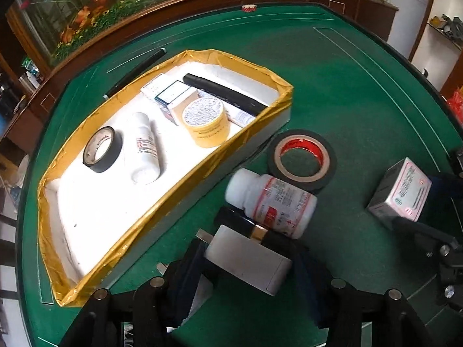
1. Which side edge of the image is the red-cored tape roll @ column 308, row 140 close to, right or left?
right
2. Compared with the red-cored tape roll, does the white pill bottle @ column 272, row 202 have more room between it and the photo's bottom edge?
no
